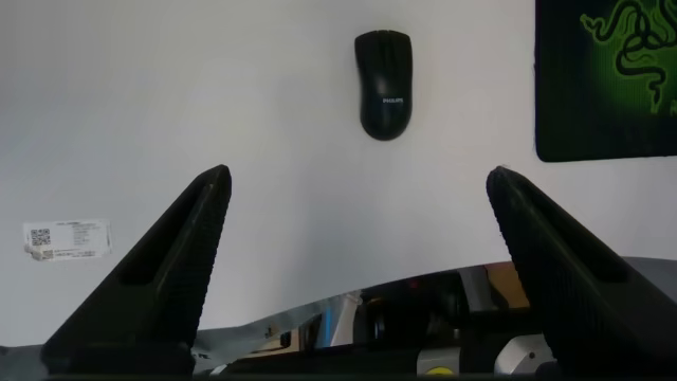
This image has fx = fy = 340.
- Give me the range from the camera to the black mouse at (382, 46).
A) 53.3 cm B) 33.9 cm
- B
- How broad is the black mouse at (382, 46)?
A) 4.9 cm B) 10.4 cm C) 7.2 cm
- A
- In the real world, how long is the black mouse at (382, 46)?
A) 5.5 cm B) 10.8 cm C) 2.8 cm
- B
